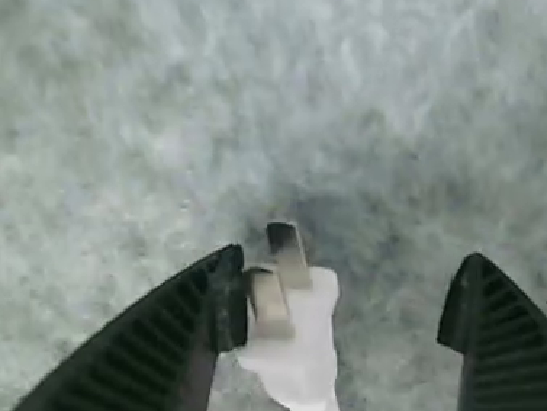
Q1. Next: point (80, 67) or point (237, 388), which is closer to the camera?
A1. point (80, 67)

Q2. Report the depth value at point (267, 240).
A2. 13.1 centimetres

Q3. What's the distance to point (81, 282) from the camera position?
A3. 13.3 centimetres

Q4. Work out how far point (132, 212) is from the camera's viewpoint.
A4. 12.8 centimetres

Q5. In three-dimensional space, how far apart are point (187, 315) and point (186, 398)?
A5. 1.5 centimetres

